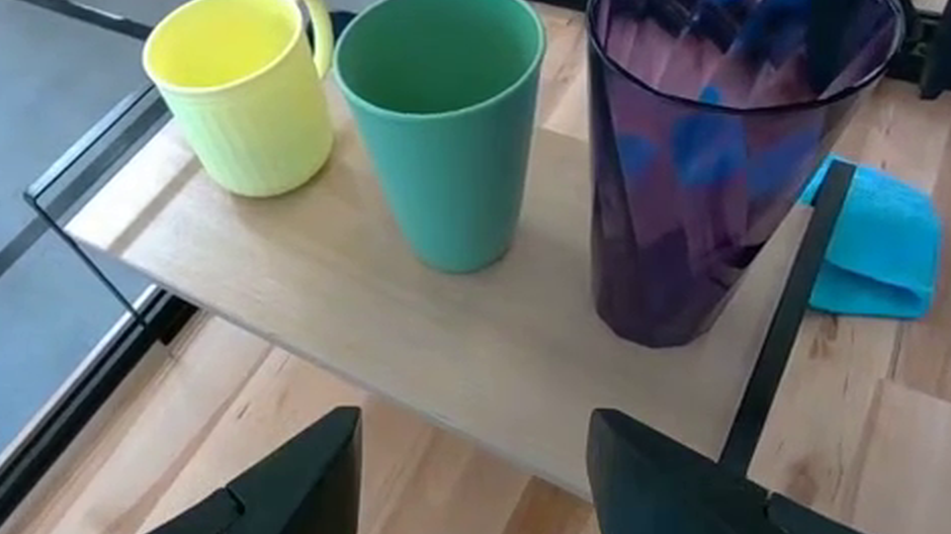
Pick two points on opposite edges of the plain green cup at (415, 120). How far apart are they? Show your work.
Actual span ≈ 7.7 cm
Edges: (350, 111), (530, 137)
Span in the image = √((530 − 350)² + (137 − 111)²) = 182 px
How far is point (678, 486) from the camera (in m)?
0.077
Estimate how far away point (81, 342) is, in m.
1.652
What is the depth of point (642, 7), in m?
0.236
